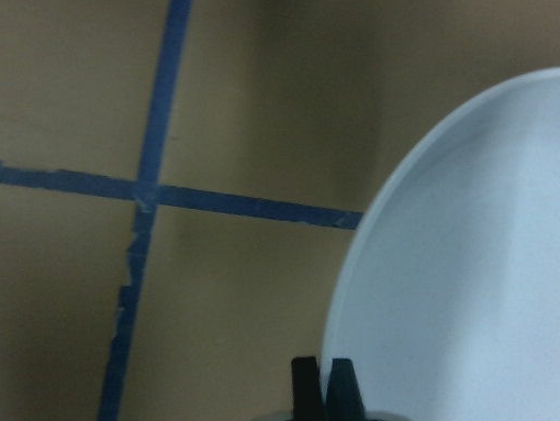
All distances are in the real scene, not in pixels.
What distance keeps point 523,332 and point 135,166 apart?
0.174 metres

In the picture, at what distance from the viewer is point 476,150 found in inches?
7.35

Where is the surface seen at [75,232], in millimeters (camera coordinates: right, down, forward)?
(-82, 9, 203)

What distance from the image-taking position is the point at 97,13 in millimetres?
191

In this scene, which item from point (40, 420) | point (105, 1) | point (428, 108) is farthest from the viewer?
point (428, 108)

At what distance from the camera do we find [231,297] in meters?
0.228

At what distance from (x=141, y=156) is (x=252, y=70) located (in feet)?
0.191

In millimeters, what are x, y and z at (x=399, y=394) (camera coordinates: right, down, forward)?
(45, 69, 192)

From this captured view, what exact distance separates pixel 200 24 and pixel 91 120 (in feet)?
0.188

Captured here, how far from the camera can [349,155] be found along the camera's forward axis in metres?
0.233

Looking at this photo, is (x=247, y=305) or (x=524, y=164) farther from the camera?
(x=247, y=305)

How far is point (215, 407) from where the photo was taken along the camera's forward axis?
23.6cm

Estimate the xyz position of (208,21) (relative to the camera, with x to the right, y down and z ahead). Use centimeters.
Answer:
(-2.9, -7.6, 20.4)

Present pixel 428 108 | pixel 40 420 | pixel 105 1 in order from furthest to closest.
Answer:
1. pixel 428 108
2. pixel 40 420
3. pixel 105 1

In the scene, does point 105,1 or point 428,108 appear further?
point 428,108

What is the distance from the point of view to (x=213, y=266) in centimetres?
22.3

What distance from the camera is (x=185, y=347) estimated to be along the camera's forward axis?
226 mm

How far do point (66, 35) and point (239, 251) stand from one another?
11.0cm

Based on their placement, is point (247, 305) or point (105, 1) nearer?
point (105, 1)

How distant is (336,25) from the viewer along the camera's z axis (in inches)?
8.77

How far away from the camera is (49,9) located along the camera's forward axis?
187 mm

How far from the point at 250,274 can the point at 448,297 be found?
0.278ft

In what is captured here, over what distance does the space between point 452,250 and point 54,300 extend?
15.9 centimetres
